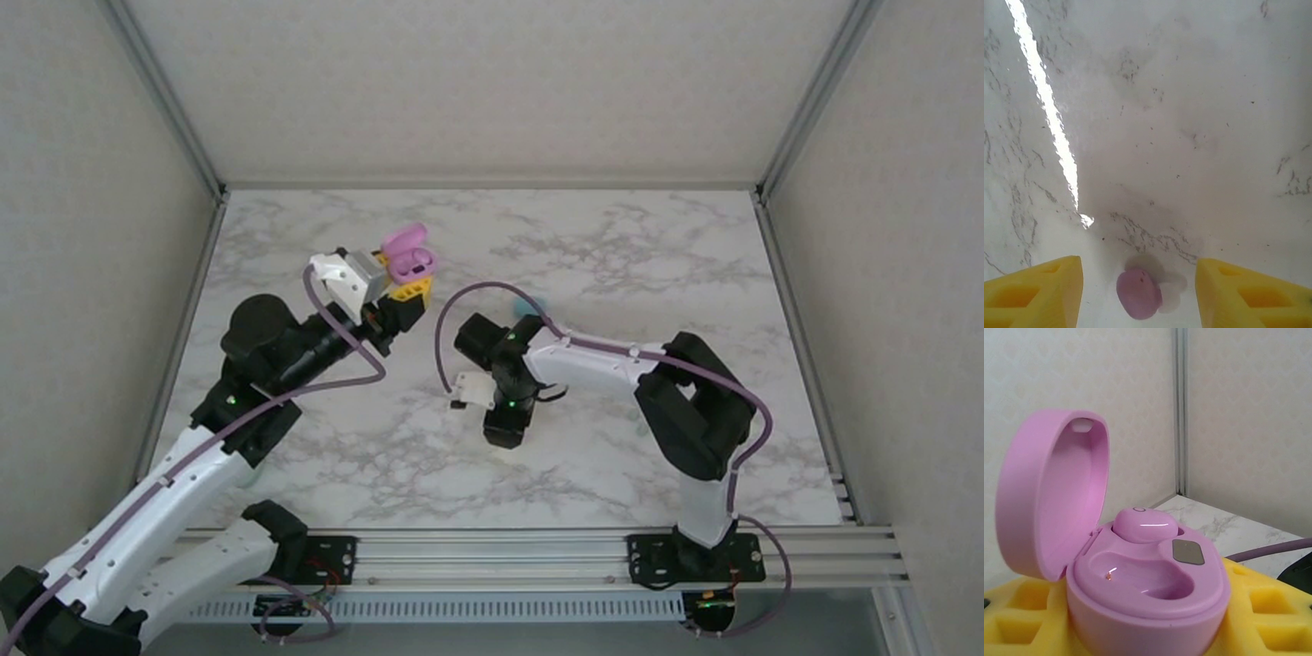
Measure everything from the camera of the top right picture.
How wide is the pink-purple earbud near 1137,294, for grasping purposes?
1.6 cm
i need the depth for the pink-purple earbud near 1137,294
10.9 cm
